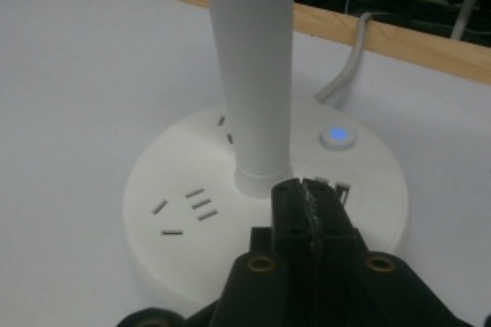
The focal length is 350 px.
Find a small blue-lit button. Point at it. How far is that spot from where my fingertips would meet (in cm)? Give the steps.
Where the fingertips would meet: pixel (293, 211), depth: about 11.2 cm
Small blue-lit button: pixel (337, 136), depth: about 15.7 cm
Ahead = object depth - fingertip depth = 15.7 - 11.2 = 4.5 cm
Right of the fingertips: about 2.3 cm
Down from the fingertips: about -3.1 cm
Straight-line distance = sqrt(ahead^2 + right^2 + down^2) = sqrt(4.5^2 + 2.3^2 + (-3.1)^2) = 5.9 cm
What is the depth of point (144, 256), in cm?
12.3
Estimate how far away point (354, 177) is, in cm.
14.3
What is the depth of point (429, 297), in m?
0.062
